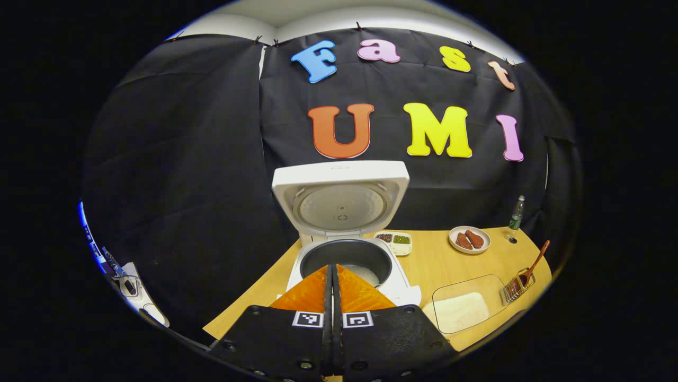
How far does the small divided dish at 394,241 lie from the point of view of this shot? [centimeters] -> ~56.5 centimeters
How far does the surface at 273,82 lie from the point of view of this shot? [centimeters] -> ~66.7 centimeters
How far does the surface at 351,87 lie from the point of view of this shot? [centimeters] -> ~64.6 centimeters
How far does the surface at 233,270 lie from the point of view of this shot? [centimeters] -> ~65.2 centimeters
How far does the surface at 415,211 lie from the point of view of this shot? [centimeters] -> ~73.6 centimeters
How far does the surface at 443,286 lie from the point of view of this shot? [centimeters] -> ~32.7 centimeters
